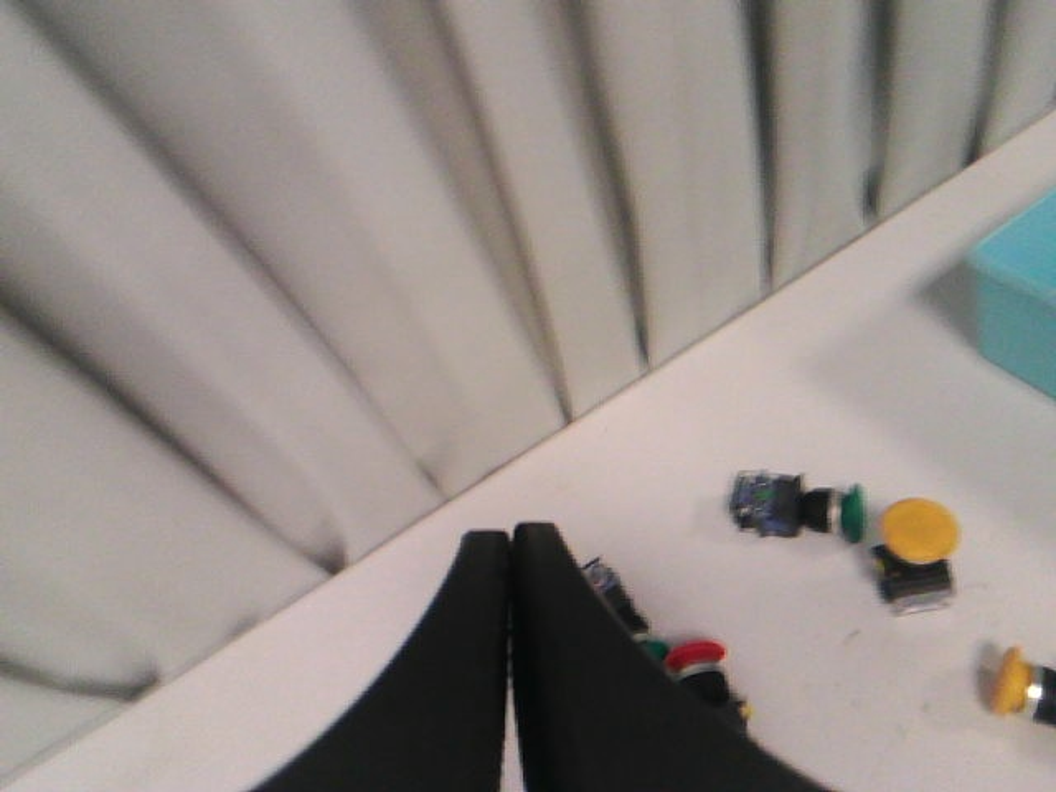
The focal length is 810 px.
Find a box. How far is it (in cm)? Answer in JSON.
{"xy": [1013, 263], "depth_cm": 54.6}
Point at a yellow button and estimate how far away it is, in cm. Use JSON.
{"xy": [918, 527], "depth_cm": 44.7}
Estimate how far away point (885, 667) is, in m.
0.475
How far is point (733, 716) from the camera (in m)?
0.440
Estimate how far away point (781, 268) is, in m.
0.661
